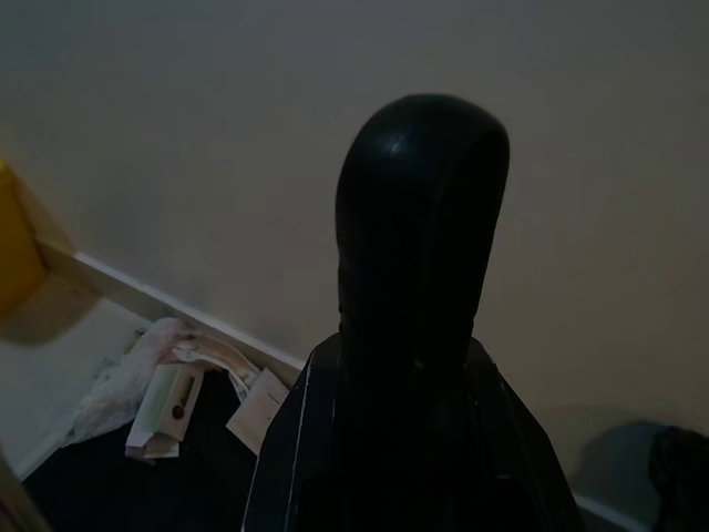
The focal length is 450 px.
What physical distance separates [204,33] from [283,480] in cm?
35.1

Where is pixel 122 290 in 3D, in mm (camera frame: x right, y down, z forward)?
(-328, 42, 652)

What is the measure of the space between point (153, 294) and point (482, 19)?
0.531m

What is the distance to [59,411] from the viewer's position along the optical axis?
535 mm

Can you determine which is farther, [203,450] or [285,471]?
[203,450]

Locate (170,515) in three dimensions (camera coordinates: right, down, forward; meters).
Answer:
(-0.184, 0.263, 0.463)

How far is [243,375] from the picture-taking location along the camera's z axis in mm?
561

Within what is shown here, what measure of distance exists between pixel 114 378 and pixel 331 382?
557 millimetres

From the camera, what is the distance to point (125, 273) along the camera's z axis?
0.636 m

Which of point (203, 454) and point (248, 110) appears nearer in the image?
point (248, 110)

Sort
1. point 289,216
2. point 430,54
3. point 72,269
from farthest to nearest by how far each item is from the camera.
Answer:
1. point 72,269
2. point 289,216
3. point 430,54

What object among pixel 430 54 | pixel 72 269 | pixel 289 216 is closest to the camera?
pixel 430 54

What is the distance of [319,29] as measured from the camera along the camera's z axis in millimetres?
291

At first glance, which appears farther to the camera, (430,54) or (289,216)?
(289,216)

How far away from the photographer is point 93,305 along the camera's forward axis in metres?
0.686

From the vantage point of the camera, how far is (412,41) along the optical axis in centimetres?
26.8

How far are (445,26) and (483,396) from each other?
0.801 ft

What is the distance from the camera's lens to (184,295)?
587 mm

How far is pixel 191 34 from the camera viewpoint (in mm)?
338

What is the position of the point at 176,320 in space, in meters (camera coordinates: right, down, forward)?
(-0.226, 0.077, 0.591)

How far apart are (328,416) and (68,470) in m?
0.548

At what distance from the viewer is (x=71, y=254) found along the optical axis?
2.278 ft

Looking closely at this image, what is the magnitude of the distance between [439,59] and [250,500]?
267 millimetres
